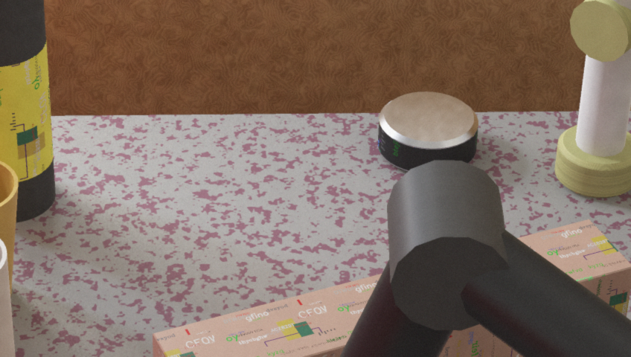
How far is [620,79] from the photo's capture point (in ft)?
5.229

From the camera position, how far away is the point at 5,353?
1.407 m

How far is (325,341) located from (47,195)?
0.468m

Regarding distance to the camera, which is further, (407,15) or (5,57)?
(407,15)

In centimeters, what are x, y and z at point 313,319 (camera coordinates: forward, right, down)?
(122.3, -0.1, 8.8)

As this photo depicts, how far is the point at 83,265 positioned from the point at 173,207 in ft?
0.339

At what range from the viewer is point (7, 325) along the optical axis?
1.398 metres

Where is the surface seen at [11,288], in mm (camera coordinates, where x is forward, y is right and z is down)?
(1517, -234, 85)

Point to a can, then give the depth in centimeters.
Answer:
(426, 130), 166.1 centimeters

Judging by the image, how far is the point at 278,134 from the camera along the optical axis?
1.713 metres

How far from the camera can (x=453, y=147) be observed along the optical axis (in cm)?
165.2

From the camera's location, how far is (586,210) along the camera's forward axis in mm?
1634

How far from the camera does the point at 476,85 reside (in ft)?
6.345

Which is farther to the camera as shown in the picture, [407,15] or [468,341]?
[407,15]

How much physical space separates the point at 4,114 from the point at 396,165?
341 mm

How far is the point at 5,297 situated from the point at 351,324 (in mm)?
292

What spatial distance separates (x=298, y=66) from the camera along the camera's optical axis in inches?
75.17
